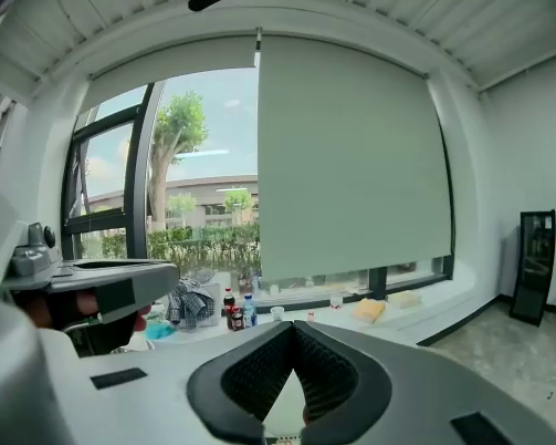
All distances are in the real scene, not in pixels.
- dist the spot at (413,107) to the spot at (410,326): 171.6cm.
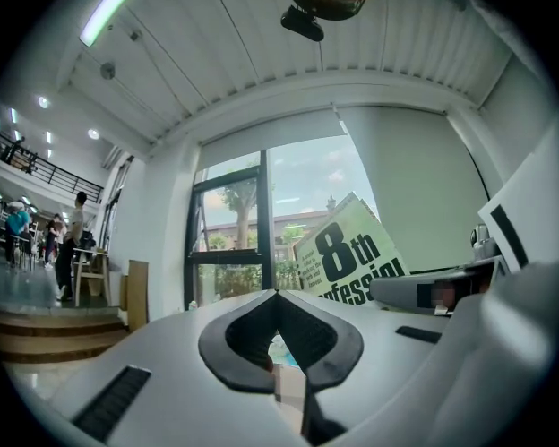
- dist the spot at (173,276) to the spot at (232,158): 133.7cm.
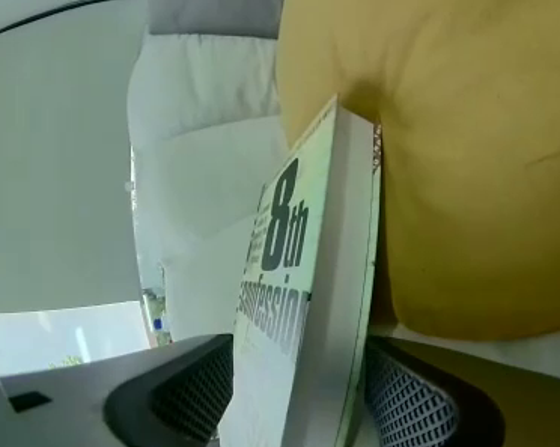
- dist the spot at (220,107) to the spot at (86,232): 77.8cm.
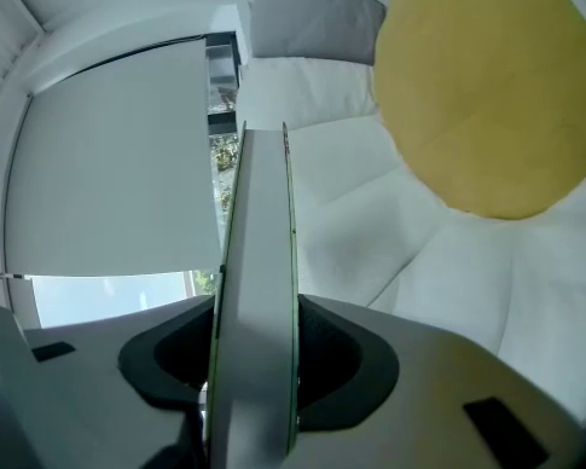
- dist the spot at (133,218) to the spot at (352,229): 95.3cm.
